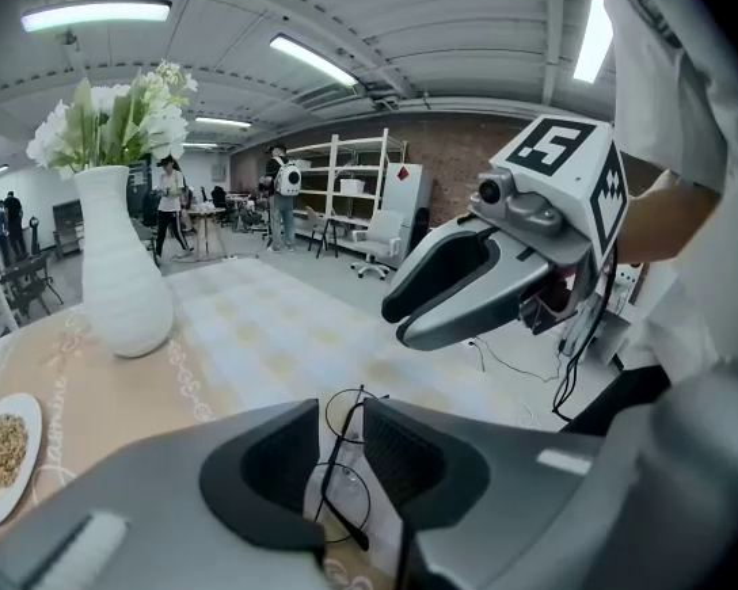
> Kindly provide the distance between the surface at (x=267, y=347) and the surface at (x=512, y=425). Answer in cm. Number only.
28.1
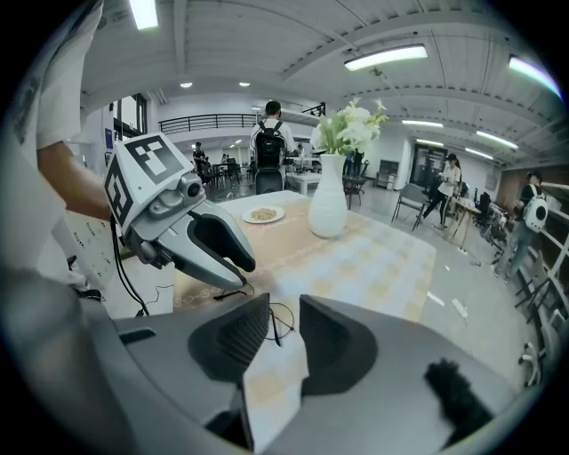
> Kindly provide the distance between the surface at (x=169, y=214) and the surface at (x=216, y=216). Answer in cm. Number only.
5.9
